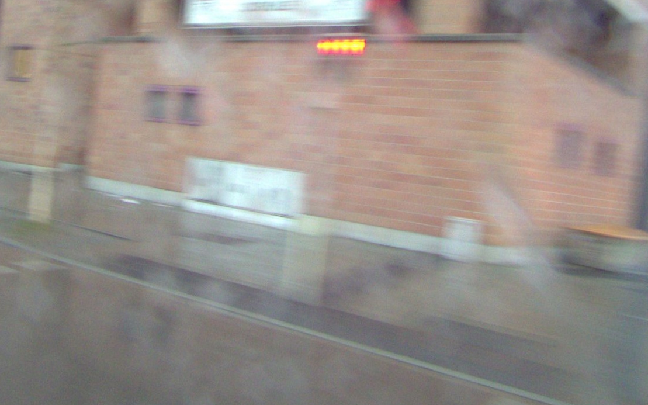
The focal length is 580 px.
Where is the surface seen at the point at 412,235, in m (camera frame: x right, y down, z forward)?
(1.89, 0.68, 12.70)

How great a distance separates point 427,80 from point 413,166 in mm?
1813

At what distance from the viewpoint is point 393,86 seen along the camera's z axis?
507 inches

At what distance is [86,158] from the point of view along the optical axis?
19278 millimetres

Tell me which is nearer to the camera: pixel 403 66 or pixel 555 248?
pixel 403 66

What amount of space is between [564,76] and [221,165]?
26.9 feet

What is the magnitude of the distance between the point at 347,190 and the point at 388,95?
2.27 m

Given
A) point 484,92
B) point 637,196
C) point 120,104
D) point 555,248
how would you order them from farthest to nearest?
point 637,196 > point 120,104 > point 555,248 > point 484,92

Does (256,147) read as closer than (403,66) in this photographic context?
No

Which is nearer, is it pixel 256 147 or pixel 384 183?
pixel 384 183

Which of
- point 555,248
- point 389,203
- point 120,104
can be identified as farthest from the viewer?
point 120,104

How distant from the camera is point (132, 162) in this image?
16390mm

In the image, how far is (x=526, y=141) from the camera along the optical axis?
12.2 meters

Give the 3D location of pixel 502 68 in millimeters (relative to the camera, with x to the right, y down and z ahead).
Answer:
(3591, -2614, 11849)

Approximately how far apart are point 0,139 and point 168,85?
7710 mm

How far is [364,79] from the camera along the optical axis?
1320 centimetres

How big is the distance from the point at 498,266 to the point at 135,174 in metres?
10.2

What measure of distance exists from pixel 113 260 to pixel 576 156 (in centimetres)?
1095

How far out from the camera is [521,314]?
7913 millimetres

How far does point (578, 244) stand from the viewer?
13.5m

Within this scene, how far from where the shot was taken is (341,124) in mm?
13440

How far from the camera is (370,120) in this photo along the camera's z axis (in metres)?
13.1

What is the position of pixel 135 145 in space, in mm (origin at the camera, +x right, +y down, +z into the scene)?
(-5504, -1595, 16377)
